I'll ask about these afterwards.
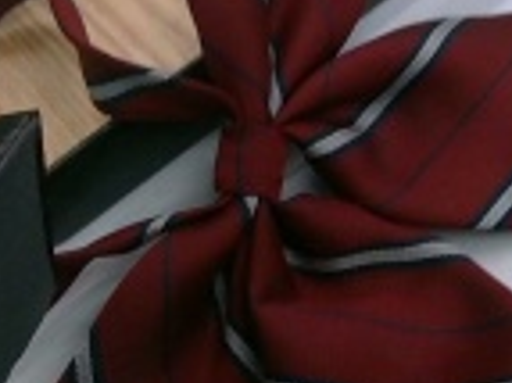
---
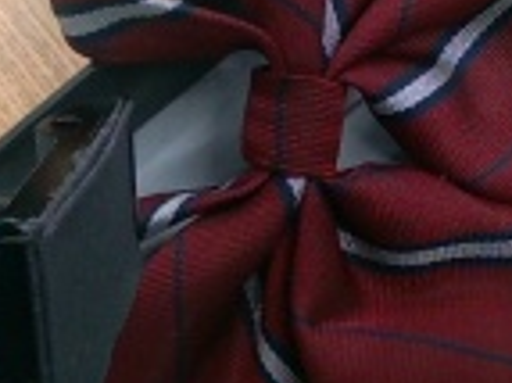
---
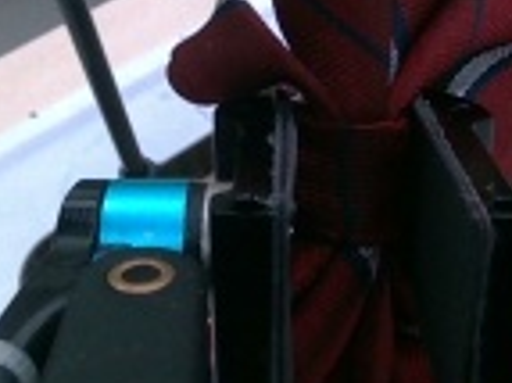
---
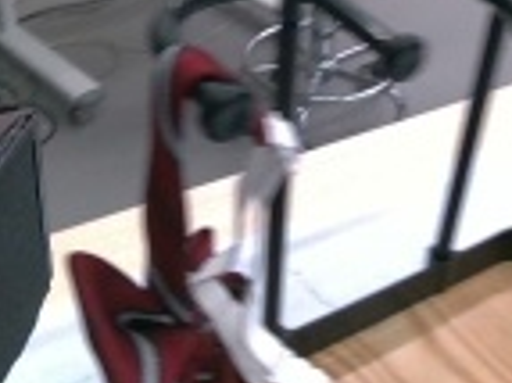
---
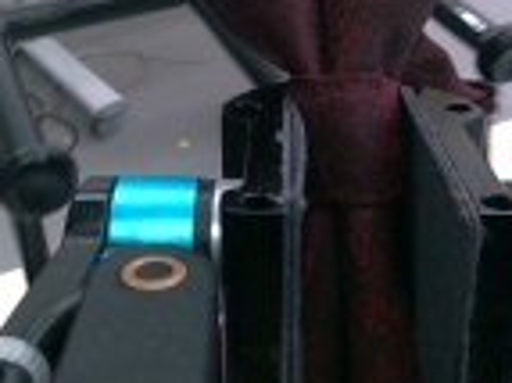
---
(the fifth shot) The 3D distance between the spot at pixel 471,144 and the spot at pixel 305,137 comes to 1.9 centimetres.
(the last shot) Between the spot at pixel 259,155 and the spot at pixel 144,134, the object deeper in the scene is the spot at pixel 144,134.
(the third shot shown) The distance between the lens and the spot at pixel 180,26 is 37.9 centimetres.
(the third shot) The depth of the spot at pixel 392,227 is 9.7 centimetres.
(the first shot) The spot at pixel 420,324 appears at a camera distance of 16.8 centimetres.
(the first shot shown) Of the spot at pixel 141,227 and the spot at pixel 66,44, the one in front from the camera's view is the spot at pixel 141,227.
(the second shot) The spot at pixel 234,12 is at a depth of 12.8 centimetres.
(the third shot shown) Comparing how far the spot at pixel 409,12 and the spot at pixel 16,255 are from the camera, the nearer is the spot at pixel 409,12.
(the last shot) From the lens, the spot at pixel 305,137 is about 9.3 centimetres away.
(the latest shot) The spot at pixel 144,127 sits 159.7 centimetres from the camera.
